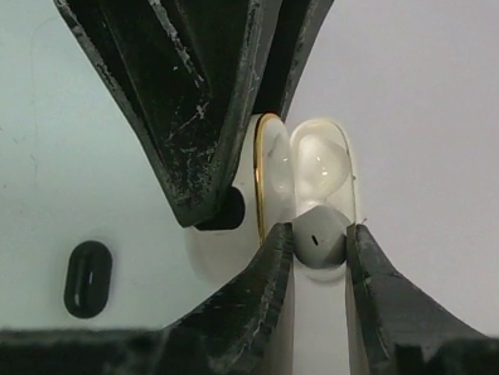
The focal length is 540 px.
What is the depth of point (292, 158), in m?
0.168
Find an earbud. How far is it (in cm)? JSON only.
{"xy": [320, 225], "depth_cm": 14.3}
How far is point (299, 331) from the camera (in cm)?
76.7
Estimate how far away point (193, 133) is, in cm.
14.7
